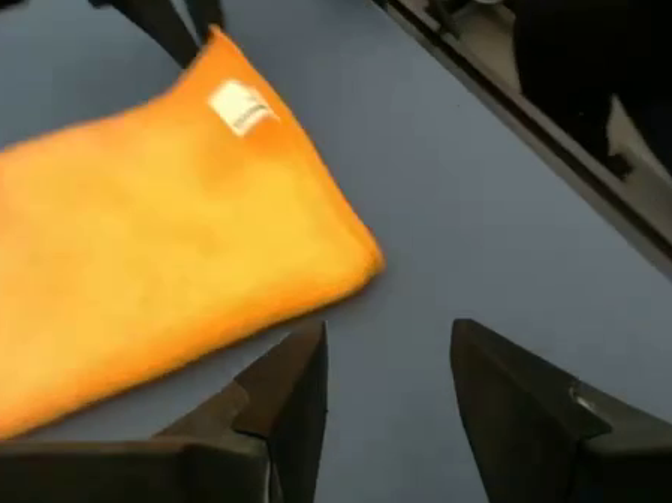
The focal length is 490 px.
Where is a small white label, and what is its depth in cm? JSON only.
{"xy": [238, 104], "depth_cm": 23.8}
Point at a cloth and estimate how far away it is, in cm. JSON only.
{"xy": [86, 255], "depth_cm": 21.1}
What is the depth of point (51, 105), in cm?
27.1
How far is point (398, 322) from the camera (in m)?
0.19
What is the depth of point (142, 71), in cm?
28.3
